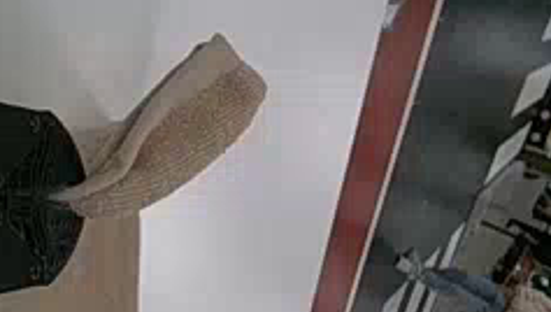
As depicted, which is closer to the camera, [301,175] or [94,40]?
[94,40]

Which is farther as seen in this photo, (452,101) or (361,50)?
(452,101)

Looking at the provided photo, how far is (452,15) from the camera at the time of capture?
326.7 centimetres

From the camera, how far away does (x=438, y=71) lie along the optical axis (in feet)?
11.289

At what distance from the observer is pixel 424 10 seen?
289.5 cm

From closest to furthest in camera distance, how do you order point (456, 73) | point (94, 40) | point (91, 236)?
point (94, 40) < point (91, 236) < point (456, 73)

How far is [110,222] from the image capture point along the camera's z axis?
0.353 meters

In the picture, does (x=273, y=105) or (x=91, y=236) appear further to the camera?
(x=273, y=105)

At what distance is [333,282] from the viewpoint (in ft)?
11.049

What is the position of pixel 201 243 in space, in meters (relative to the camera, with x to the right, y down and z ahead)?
(-0.068, 0.080, 0.454)

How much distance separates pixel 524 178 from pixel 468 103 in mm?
4702

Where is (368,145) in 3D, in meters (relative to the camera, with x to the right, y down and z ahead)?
(0.537, -0.055, 2.970)

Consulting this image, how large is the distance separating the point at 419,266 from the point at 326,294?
6.734ft

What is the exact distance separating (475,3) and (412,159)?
111.7cm

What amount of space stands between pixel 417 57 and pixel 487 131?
2639 millimetres

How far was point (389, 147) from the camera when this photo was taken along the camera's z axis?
128.18 inches

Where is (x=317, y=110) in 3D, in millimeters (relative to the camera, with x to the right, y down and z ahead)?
(43, -47, 537)

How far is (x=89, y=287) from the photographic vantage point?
1.175ft

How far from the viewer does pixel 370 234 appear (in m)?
3.574

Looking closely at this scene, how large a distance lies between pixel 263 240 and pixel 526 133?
7.720 meters

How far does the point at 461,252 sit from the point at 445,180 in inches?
98.73

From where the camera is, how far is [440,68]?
11.291 feet

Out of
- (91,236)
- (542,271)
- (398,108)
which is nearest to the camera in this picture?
(91,236)
